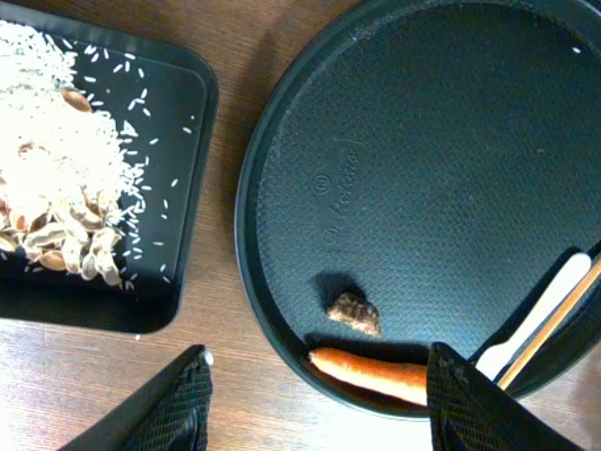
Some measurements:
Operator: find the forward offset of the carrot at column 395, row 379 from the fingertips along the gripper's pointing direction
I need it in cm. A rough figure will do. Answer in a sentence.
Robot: To be level with the carrot at column 395, row 379, the gripper must still advance 18 cm.
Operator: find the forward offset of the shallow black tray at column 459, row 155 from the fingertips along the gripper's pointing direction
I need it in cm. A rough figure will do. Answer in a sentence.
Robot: To be level with the shallow black tray at column 459, row 155, the gripper must still advance 25 cm.
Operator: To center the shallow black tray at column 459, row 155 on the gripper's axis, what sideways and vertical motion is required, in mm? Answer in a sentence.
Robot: The in-plane displacement from the gripper axis to the shallow black tray at column 459, row 155 amounts to 107 mm right and 33 mm down.
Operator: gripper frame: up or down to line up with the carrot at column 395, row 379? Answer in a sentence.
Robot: For pointing at the carrot at column 395, row 379, the required vertical shift in gripper coordinates is down.
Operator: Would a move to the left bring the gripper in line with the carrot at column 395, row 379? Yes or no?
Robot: no
